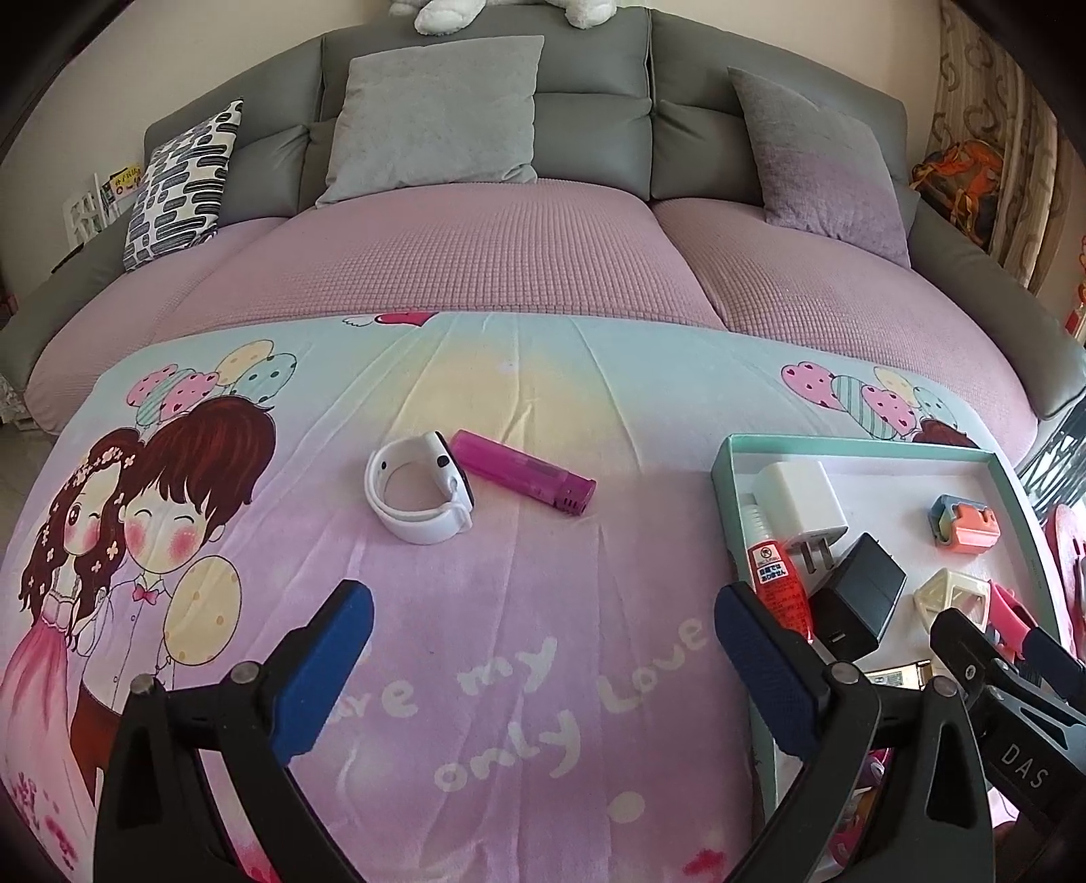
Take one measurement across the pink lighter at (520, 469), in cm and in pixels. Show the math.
Real size ≈ 2.1 cm
Edge pixels: (512, 491), (527, 453)
Apparent size = √((527 - 512)² + (491 - 453)²) = 41 px
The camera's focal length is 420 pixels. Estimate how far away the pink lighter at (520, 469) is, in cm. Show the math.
Depth = focal length · real size / apparent size = 420 · 2.1 / 41 = 21.5 cm
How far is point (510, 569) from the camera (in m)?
0.187
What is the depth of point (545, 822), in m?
0.117
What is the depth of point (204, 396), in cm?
25.1
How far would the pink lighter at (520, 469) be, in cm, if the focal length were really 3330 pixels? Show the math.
Depth = focal length · real size / apparent size = 3330 · 2.1 / 41 = 170.6 cm
